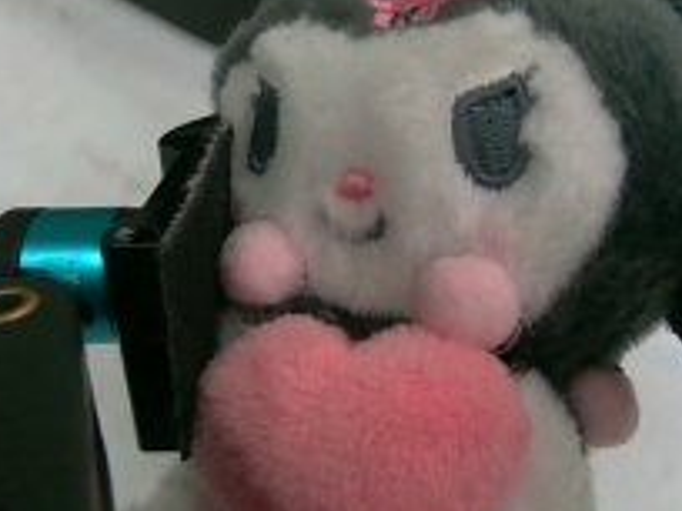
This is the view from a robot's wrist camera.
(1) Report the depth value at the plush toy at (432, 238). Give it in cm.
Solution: 8.7 centimeters.
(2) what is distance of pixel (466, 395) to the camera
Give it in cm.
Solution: 7.9 centimeters.
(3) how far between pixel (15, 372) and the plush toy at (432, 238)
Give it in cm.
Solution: 4.6 centimeters.
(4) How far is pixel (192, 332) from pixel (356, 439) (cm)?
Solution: 2.4 centimeters.
